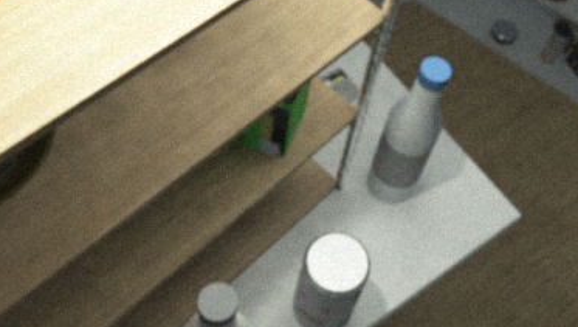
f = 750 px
Measured point to point, pixel (366, 315) and the bottle at (409, 135) are 20.6cm apart.
Measured from the camera, the bottle at (409, 135) is 78.3cm away.
Relative to the camera, the can at (330, 282) sits at a depth of 72.3cm.
The distance from the camera to pixel (135, 189) comes out to 54.3cm.
